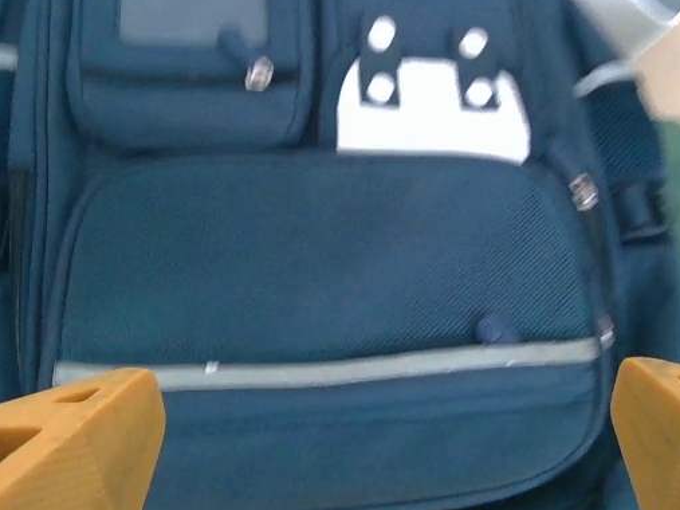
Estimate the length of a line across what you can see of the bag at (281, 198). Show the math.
Real size ≈ 33.3 cm
Edge pixels: (6, 200), (658, 197)
Size in the image = √((658 - 6)² + (200 - 197)²) = 652 px
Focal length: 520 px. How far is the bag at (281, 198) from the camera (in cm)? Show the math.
Depth = focal length × real size / size in the image = 520 × 33.3 / 652 = 26.6 cm
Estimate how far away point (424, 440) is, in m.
0.210
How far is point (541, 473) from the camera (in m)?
0.215
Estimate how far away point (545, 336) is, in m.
0.245
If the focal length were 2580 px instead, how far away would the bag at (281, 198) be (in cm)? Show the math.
Depth = focal length × real size / size in the image = 2580 × 33.3 / 652 = 131.8 cm
